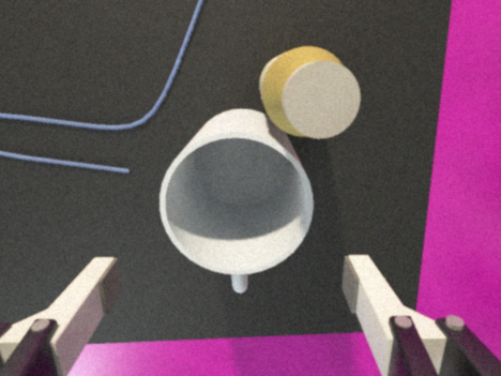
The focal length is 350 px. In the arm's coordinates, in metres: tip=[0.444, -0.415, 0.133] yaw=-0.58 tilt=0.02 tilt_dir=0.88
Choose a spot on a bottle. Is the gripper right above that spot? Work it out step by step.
Bottle: at (309, 93)
Where the gripper would land: (242, 169)
Offset right in the picture ≈ 0.031 m
Offset up in the picture ≈ 0.071 m
Picture right, in the arm's axes = (cos(yaw), sin(yaw)) = (cos(-0.58), sin(-0.58)) = (0.836, -0.548)
Picture up, in the arm's axes = (-sin(yaw), cos(yaw)) = (0.548, 0.836)
Move = offset right × picture right + offset up × picture up = 0.031 × (0.836, -0.548) + 0.071 × (0.548, 0.836) = (0.065, 0.042) m
Target = tip + move = (0.444, -0.415) + (0.065, 0.042) = (0.509, -0.373) m
Distance to move = √(0.065² + 0.042²) = 0.077 m
Lined up (within 0.02 m)? 0.077 ≥ 0.02, so no
